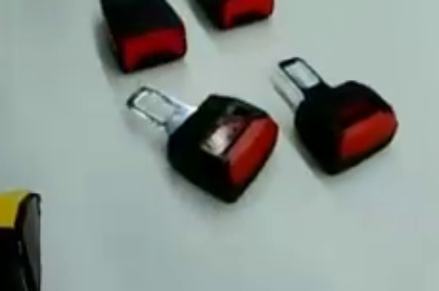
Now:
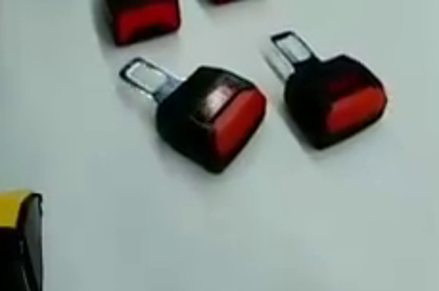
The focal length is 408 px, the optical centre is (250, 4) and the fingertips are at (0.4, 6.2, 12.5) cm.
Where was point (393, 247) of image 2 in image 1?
[406, 268]
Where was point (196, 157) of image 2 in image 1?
[209, 188]
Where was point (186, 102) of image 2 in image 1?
[198, 132]
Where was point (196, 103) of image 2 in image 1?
[208, 133]
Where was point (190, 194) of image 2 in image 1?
[202, 222]
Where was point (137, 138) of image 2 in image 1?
[145, 166]
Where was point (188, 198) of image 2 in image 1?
[200, 226]
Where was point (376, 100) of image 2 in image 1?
[387, 125]
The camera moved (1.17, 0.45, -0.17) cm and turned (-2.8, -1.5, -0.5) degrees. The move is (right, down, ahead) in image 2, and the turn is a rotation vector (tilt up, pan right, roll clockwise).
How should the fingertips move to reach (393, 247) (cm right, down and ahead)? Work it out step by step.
Match in image 1: (406, 268)
Lens distortion: too large to triangulate
Depth ≈ 17.8 cm
Right of the camera ≈ 7.6 cm
Down from the camera ≈ 12.9 cm
From the fingertips = (right, down, depth) − fingertips = (7.6, 12.9, 17.8) − (0.4, 6.2, 12.5) = (7.2, 6.7, 5.3) cm
Between the fingers? no
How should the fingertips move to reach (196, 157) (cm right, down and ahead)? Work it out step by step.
Match in image 1: (209, 188)
Lens distortion: significant, but it mostly cancels in the depth
Without the rotation = (209, 188) rotated by (2.8, 1.5, 0.5) degrees = (219, 164)
Parallax in x = 219 − 196 = 23 px
Pixels from centre = 219 − 250 = -31 px
Depth = (focal length × move right − pixels from centre × move ahead) ÷ parallax = (408 × 1.17 − (-31) × (-0.17)) ÷ 23 = (477.36 − 5.27) ÷ 23 = 472.09 ÷ 23 = 20.5 cm
Right of the camera ≈ -2.9 cm
Down from the camera ≈ 8.2 cm
From the fingertips = (right, down, depth) − fingertips = (-2.9, 8.2, 20.5) − (0.4, 6.2, 12.5) = (-3.3, 2.0, 8.0) cm
Between the fingers? no
